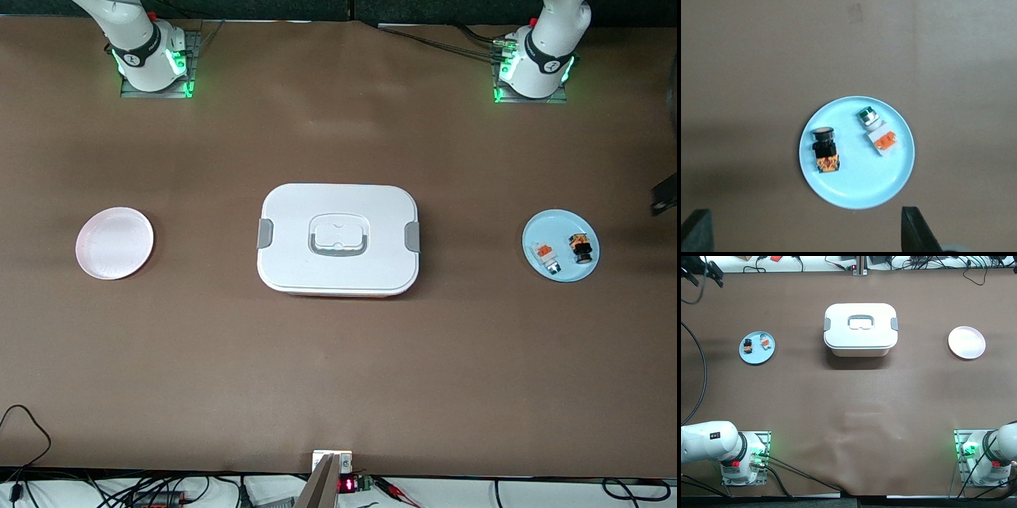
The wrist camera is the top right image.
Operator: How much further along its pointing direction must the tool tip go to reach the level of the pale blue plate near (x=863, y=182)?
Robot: 359 millimeters.
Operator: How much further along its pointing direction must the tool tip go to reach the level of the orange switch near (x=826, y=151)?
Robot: 334 millimeters.
